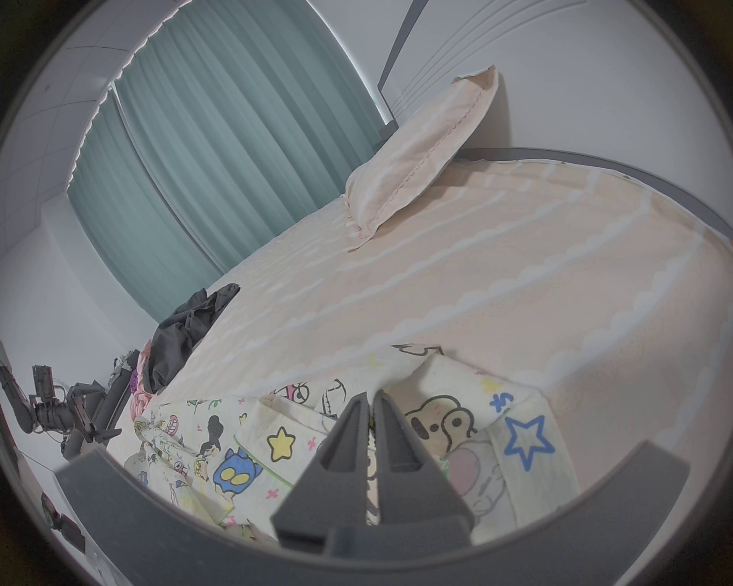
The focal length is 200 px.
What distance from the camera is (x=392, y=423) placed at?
0.07 m

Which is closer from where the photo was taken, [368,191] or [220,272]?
[368,191]

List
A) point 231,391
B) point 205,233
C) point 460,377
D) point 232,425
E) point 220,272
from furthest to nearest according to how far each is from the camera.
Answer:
1. point 220,272
2. point 205,233
3. point 231,391
4. point 232,425
5. point 460,377

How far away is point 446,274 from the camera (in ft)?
0.60

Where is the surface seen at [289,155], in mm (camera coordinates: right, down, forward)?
(-537, -964, 1152)

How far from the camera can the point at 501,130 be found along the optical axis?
287 millimetres

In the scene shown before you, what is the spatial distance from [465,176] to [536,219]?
231mm

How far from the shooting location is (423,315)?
0.16 metres

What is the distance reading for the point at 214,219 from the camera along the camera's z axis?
51.02 inches

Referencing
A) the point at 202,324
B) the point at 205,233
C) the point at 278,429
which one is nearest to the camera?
the point at 278,429

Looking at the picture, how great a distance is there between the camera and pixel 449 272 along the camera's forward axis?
183mm

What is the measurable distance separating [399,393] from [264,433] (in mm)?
101

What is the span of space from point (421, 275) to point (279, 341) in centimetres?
18.8

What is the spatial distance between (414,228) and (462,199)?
0.10 meters

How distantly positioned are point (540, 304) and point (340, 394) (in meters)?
0.15

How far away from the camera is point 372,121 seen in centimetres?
112.6

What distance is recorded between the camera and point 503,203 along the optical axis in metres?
0.22

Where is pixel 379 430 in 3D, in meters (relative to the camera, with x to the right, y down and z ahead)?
(0.005, 0.050, 0.063)

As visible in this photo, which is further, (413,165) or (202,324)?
(202,324)

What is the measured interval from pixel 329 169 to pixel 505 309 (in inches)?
59.32

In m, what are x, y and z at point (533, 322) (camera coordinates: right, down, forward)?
(0.114, 0.020, 0.108)

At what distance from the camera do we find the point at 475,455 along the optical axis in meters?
0.07

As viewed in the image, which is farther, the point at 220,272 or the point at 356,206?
the point at 220,272
